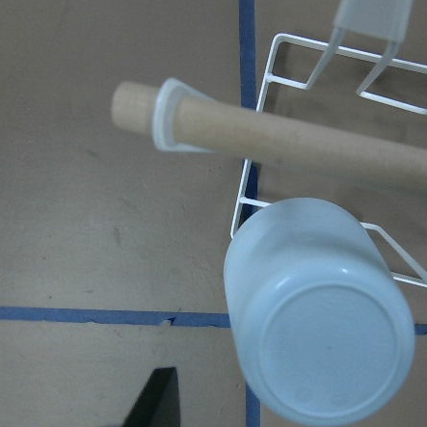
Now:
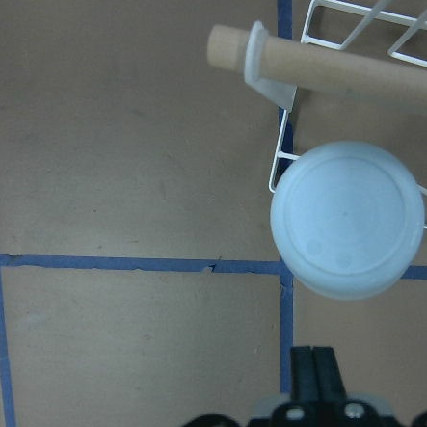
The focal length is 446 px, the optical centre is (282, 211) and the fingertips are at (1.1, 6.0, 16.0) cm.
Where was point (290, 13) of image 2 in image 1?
[253, 49]
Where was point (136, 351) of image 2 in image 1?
[89, 412]
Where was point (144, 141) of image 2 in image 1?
[97, 183]
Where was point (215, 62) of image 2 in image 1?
[121, 125]
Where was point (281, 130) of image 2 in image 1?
[244, 175]
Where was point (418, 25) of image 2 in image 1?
[385, 63]
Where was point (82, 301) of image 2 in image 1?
[30, 356]
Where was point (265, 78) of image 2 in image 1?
[184, 143]
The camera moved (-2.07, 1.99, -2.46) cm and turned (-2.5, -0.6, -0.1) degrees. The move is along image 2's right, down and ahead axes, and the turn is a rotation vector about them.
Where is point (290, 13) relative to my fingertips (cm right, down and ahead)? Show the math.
Match in image 1: (253, 49)
Lens distortion: small
Without the rotation = (253, 49) rotated by (2.5, 0.6, 0.1) degrees = (258, 27)
Parallax in x = 258 - 290 = -32 px
Pixels from centre = 258 - 282 = -24 px
Depth = (focal length · move right - pixels from centre · move ahead) / parallax = (446 · (-2.07) - (-24) · (-2.46)) / (-32) = (-923.22 - 59.04) / (-32) = -982.26 / (-32) = 30.7 cm
Right of the camera = (x - centre x) · depth / focal length = (290 - 282) · 30.7 / 446 = 0.6 cm
Down from the camera = (y - centre y) · depth / focal length = (13 - 211) · 30.7 / 446 = -13.6 cm
From the fingertips = (right, down, depth) - fingertips = (0.6, -13.6, 30.7) - (1.1, 6.0, 16.0) = (-0.5, -19.6, 14.7) cm
Between the fingers? no
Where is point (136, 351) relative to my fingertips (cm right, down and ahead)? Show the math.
Match in image 1: (89, 412)
Lens distortion: small
Without the rotation = (89, 412) rotated by (2.5, 0.6, 0.1) degrees = (98, 388)
Parallax in x = 98 - 136 = -38 px
Pixels from centre = 98 - 282 = -184 px
Depth = (focal length · move right - pixels from centre · move ahead) / parallax = (446 · (-2.07) - (-184) · (-2.46)) / (-38) = (-923.22 - 452.64) / (-38) = -1375.86 / (-38) = 36.2 cm
Right of the camera = (x - centre x) · depth / focal length = (136 - 282) · 36.2 / 446 = -11.9 cm
Down from the camera = (y - centre y) · depth / focal length = (351 - 211) · 36.2 / 446 = 11.4 cm
From the fingertips = (right, down, depth) - fingertips = (-11.9, 11.4, 36.2) - (1.1, 6.0, 16.0) = (-13.0, 5.4, 20.2) cm
Between the fingers? no
